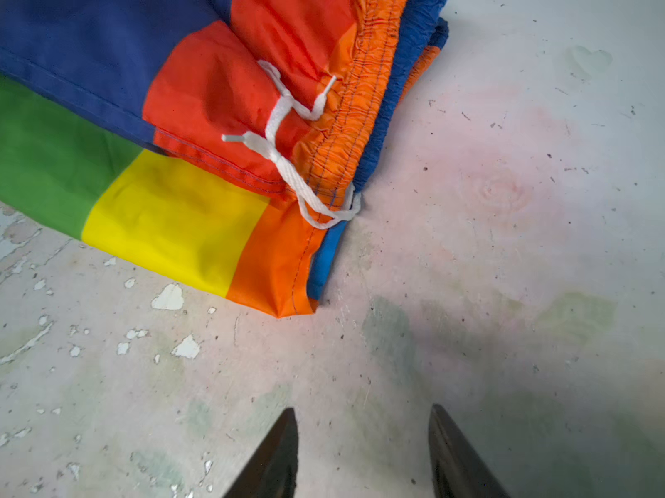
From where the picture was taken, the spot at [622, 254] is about 16.9 cm away.
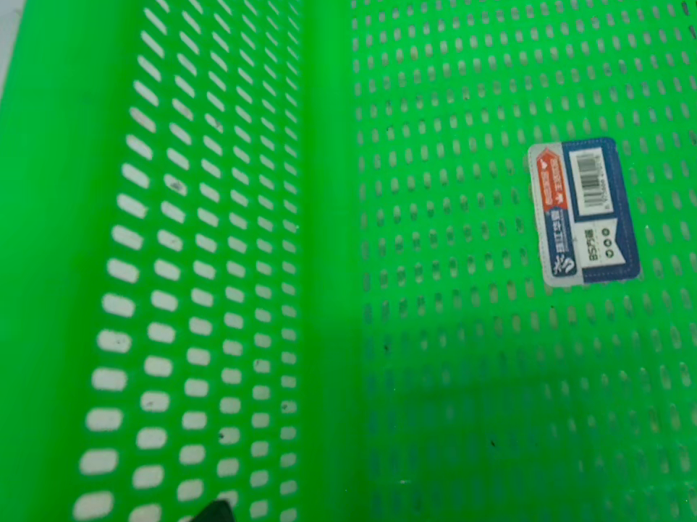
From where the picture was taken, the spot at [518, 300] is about 17.4 cm away.
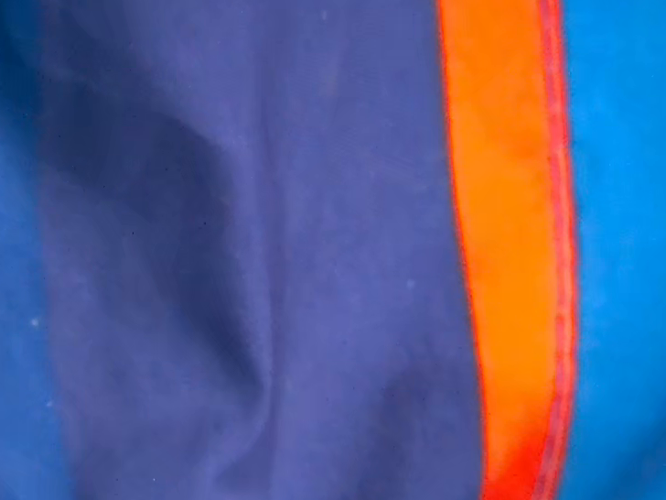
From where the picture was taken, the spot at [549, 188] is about 6.5 cm away.
